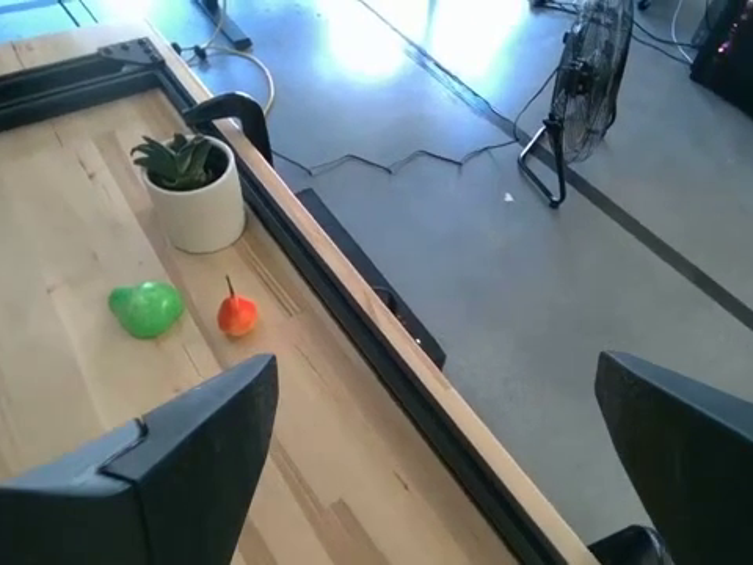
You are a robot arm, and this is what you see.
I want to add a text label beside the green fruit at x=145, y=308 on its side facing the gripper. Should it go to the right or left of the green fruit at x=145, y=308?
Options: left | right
right
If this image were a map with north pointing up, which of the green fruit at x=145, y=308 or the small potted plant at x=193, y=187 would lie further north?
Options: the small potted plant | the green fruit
the small potted plant
